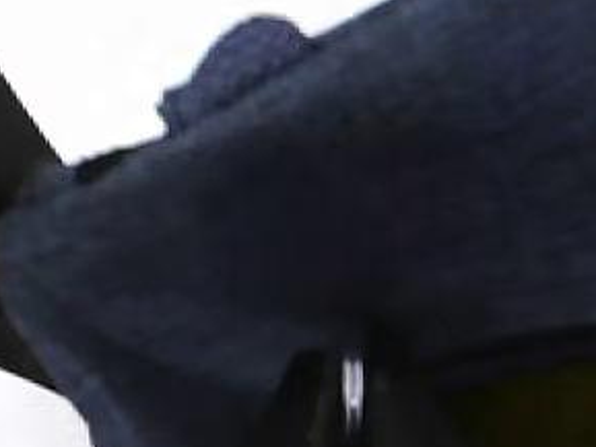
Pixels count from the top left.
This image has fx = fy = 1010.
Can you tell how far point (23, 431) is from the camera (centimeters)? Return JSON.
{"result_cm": 36.0}

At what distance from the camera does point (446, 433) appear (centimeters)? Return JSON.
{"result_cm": 9.6}

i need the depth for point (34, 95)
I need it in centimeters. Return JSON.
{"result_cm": 40.9}

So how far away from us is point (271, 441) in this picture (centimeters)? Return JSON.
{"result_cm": 9.4}

